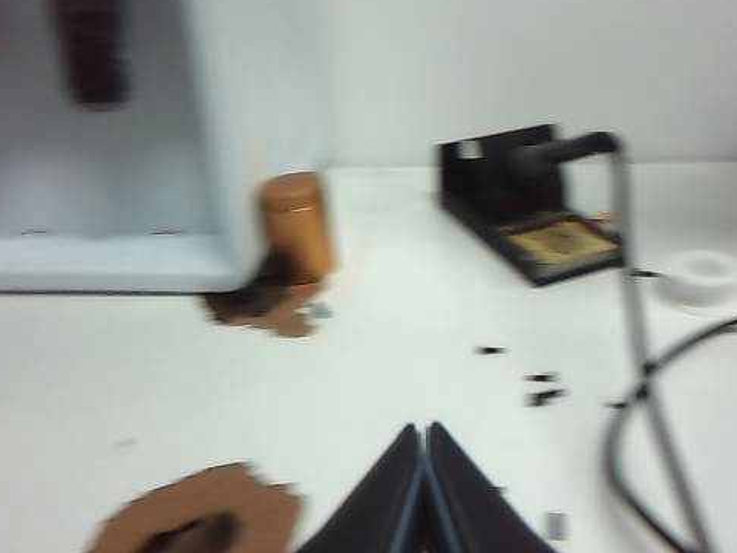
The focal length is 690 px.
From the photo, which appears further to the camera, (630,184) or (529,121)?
(529,121)

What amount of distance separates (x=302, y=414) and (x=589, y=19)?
1.533ft

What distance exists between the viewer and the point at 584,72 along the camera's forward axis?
0.66 meters

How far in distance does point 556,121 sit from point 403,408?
1.370ft

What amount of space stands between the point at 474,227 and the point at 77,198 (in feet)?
0.98

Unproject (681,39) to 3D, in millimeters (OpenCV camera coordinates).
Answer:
(291, -221, 631)

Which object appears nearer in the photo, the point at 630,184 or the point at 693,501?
the point at 693,501

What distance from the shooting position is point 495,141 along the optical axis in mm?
521

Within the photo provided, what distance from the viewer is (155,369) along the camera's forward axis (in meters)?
0.42

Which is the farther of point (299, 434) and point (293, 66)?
point (293, 66)

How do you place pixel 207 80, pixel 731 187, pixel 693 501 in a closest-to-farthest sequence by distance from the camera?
pixel 693 501 → pixel 207 80 → pixel 731 187

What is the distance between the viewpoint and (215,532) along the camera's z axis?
0.31 metres

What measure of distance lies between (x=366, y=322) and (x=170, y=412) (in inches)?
5.13

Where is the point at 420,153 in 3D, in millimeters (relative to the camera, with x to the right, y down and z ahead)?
(54, -126, 711)

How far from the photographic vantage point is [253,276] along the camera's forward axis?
19.64 inches

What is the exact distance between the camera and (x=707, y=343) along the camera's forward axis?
0.41 metres

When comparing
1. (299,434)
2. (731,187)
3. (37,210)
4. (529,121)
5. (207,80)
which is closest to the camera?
(299,434)

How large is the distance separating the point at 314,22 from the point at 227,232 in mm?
266

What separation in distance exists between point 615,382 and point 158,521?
0.799ft

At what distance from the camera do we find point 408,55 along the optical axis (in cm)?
66.3

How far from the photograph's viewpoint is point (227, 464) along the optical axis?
1.138 feet

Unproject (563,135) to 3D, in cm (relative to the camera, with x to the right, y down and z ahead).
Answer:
(19.6, -14.2, 69.0)

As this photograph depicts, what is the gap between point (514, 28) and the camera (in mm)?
641
